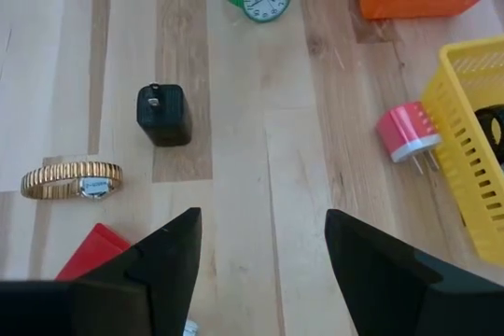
In a horizontally flipped copy of this photo, which side of the red block at column 96, row 252 would the pink charger at column 408, row 132 be on: left or right?
left

A curtain drawn across the picture starting from the left side would cover which first, the red block at column 96, row 252 or the pink charger at column 408, row 132?
the red block

